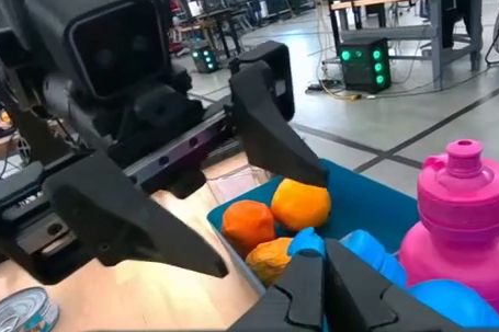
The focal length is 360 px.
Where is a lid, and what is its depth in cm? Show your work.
Position in the image: (465, 181)
Edge pixels: (466, 139), (466, 239)
Size in pixels = 239 - 139 = 100 px
Actual size ~ 5.1 cm
Distance from the camera = focal length * actual size / size in pixels = 360 * 5.1 / 100 = 18.4 cm
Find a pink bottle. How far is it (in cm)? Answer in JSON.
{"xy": [465, 247], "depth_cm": 18.7}
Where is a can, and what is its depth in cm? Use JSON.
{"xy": [18, 322], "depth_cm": 41.6}
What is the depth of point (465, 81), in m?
3.195
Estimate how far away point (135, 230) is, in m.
0.150
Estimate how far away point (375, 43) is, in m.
3.317
